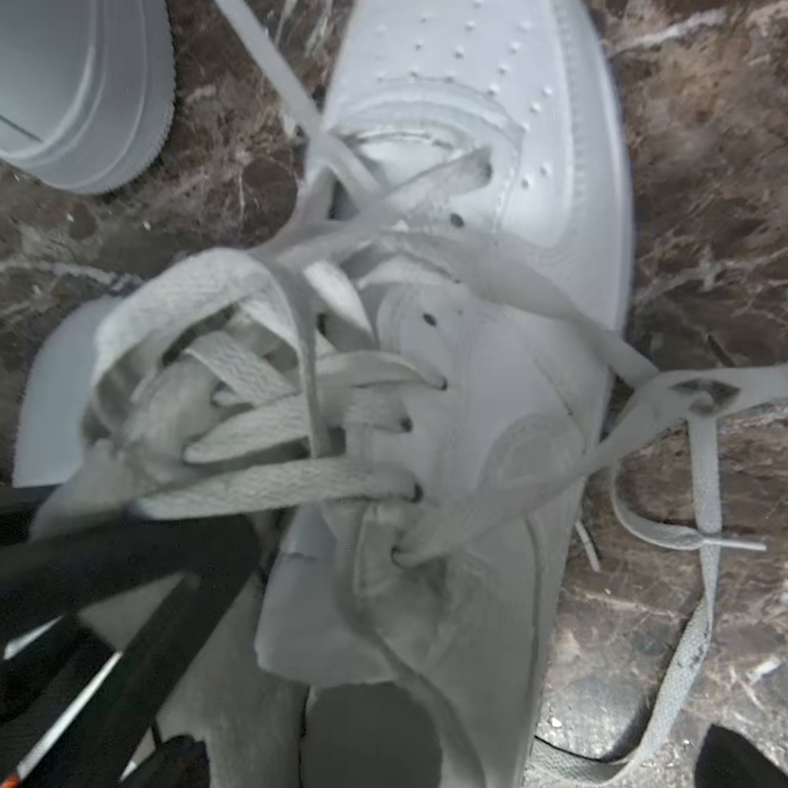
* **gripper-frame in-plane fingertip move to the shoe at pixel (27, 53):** 144 mm left; 122 mm up
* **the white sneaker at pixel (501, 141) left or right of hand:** Right
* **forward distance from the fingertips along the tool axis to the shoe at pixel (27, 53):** 156 mm
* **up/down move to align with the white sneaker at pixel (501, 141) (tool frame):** 95 mm up
